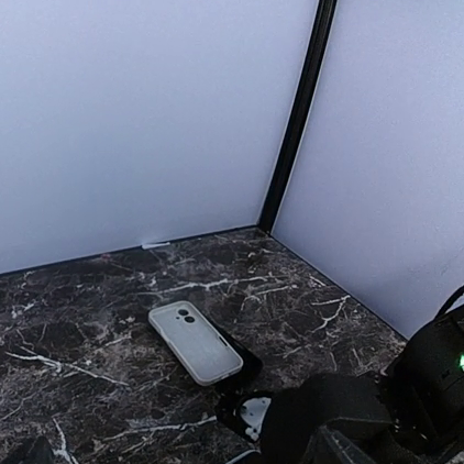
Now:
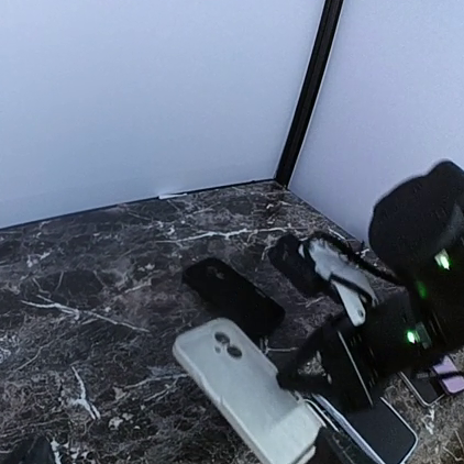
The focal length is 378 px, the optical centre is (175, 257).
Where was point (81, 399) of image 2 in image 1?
[62, 450]
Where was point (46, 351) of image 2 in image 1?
[29, 402]
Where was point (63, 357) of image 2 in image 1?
[44, 409]
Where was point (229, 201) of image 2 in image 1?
[211, 250]
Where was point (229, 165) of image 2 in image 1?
[212, 213]
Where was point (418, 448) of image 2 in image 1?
out of view
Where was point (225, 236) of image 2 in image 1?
[206, 287]
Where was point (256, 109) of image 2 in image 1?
[239, 158]
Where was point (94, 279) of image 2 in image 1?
[75, 332]
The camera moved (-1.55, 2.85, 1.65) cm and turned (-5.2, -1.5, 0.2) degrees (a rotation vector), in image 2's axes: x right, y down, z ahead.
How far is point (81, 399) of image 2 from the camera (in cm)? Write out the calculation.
In image 1: (62, 450)
Lens distortion: too large to triangulate
Estimated depth ~ 37.0 cm
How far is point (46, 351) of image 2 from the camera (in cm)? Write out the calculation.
In image 1: (29, 402)
Lens distortion: too large to triangulate
Estimated depth ~ 40.9 cm
